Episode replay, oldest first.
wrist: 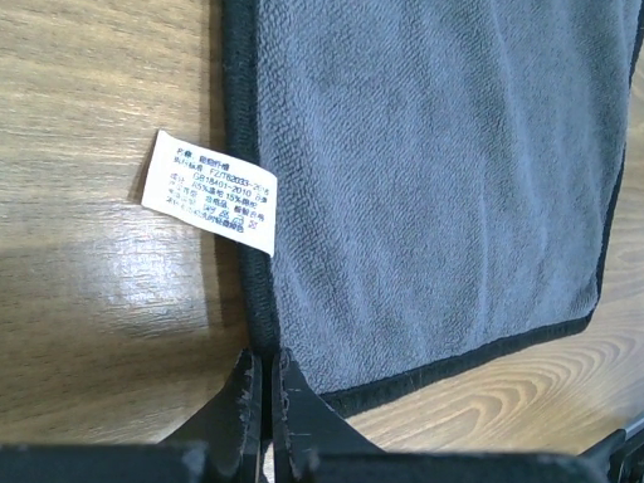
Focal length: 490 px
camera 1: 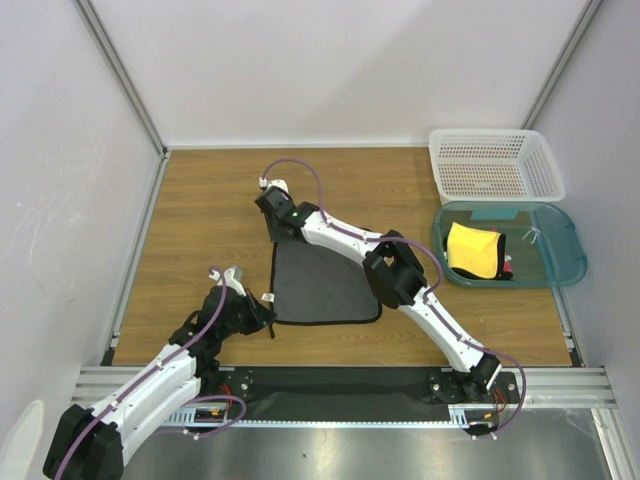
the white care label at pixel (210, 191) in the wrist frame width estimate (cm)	2
